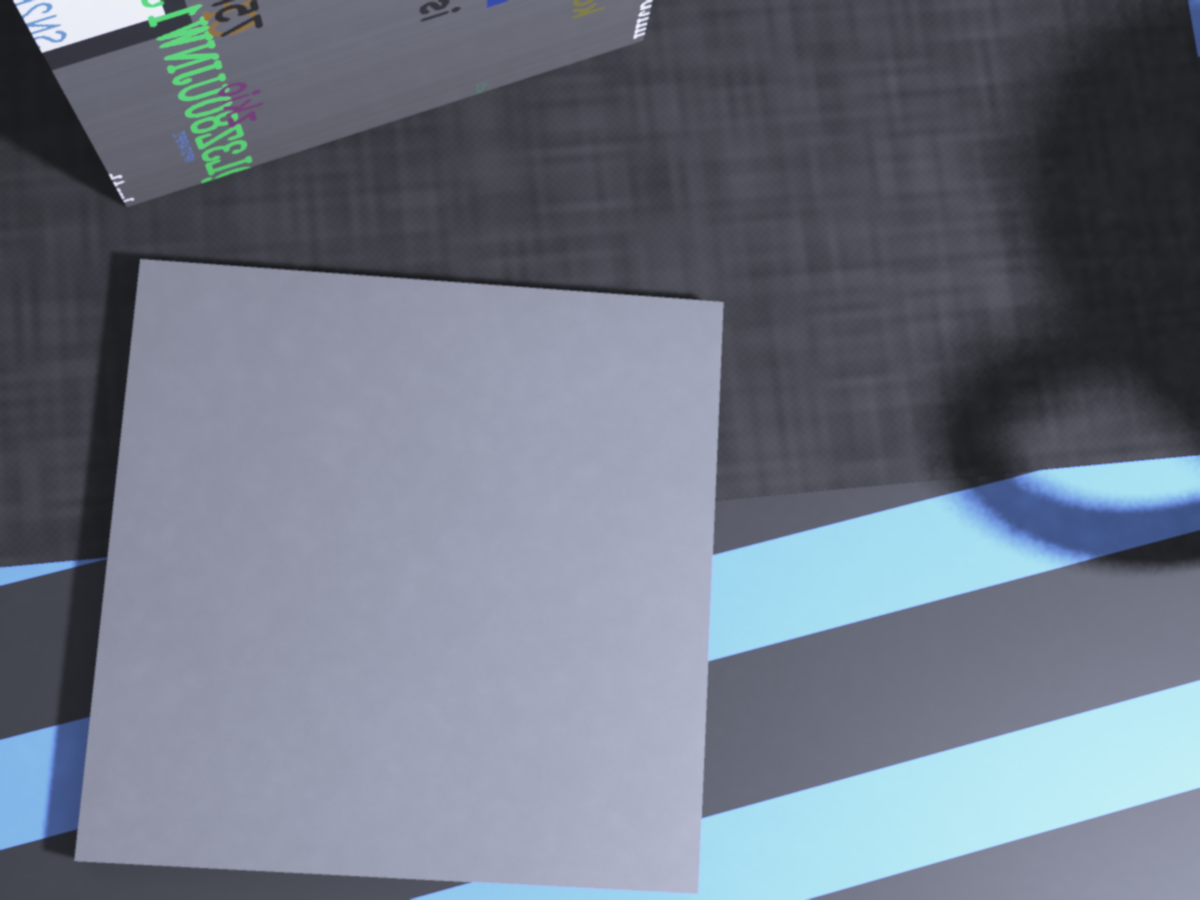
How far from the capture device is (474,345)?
1.002ft

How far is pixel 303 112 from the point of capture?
0.983 feet

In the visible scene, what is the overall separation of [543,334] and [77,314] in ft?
0.258

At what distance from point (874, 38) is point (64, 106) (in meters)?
0.143

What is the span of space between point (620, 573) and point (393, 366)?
0.168ft

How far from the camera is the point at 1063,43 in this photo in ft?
1.085

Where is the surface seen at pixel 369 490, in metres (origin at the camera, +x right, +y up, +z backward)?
(-0.038, -0.007, -0.299)

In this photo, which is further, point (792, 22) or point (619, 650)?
point (792, 22)

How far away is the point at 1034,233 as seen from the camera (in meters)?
0.323

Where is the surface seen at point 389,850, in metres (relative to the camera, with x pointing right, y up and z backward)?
(-0.033, -0.063, -0.288)

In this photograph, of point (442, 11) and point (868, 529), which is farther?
point (868, 529)

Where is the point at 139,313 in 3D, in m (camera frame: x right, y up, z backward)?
(-0.076, 0.023, -0.302)

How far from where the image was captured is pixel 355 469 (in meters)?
0.300

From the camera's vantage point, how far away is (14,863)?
0.290 m

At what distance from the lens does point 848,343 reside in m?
0.317

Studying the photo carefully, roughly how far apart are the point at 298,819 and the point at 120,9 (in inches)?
4.97

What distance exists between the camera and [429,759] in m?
0.291

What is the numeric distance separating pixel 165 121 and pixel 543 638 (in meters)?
0.101

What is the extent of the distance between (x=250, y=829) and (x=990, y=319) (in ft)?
0.498

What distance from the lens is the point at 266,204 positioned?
1.029 feet
